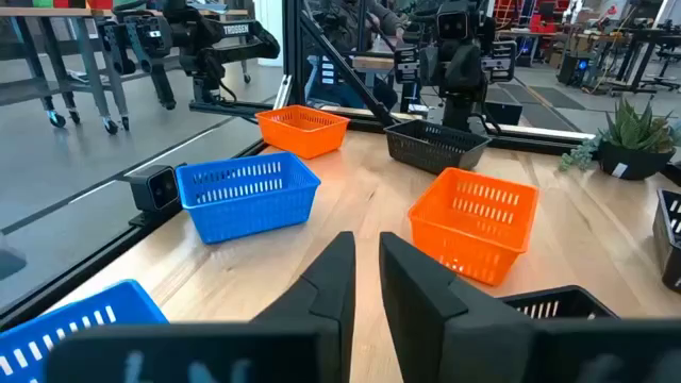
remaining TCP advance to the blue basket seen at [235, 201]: 244 millimetres
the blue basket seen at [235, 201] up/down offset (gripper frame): 83 millimetres down
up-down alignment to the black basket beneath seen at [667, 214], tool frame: 101 millimetres down
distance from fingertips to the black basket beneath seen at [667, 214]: 443 millimetres
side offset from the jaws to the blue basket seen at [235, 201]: 123 millimetres left
